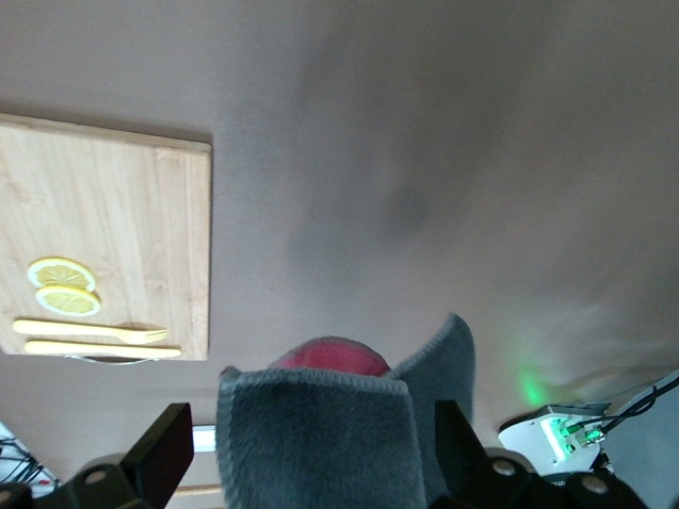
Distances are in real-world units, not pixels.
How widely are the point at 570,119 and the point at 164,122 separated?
335 mm

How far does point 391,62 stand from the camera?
301 millimetres

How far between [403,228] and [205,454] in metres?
0.688

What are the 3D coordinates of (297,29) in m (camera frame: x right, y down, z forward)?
(-0.028, -0.153, 0.280)

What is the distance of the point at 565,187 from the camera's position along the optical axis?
40.6cm

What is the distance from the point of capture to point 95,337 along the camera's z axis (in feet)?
1.626

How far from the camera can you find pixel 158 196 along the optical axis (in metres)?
0.357

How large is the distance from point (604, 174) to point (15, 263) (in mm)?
577

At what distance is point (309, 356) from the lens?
0.237m

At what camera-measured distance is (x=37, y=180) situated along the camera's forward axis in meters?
0.333

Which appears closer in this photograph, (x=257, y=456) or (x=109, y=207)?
(x=257, y=456)

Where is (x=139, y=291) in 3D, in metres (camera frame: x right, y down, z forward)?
(-0.217, 0.040, 0.445)

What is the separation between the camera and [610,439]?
0.900m

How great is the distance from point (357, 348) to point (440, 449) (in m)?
0.110

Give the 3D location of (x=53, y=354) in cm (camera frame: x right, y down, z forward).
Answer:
(-35.7, 12.5, 51.3)

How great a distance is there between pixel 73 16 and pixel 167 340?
1.216 ft

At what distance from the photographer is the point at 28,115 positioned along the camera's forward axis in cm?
30.5

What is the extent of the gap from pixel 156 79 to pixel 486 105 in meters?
0.254

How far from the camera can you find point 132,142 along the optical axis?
0.320m

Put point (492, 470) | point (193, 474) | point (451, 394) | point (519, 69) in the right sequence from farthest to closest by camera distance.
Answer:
1. point (193, 474)
2. point (519, 69)
3. point (451, 394)
4. point (492, 470)

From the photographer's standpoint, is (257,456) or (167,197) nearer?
(257,456)

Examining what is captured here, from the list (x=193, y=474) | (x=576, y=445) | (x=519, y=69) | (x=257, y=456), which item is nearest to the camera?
(x=257, y=456)

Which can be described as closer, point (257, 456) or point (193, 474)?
point (257, 456)
